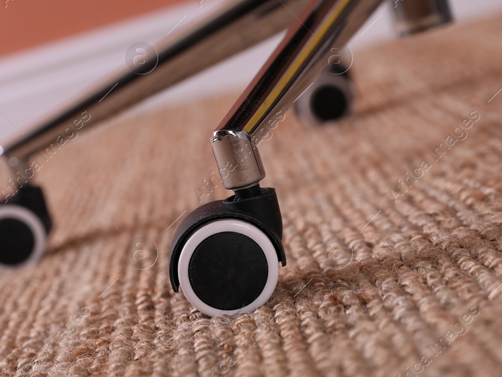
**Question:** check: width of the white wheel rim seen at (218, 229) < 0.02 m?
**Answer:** no

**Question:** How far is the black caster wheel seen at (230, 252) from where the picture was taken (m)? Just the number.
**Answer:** 0.445

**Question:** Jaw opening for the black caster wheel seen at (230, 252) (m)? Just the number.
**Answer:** 0.053

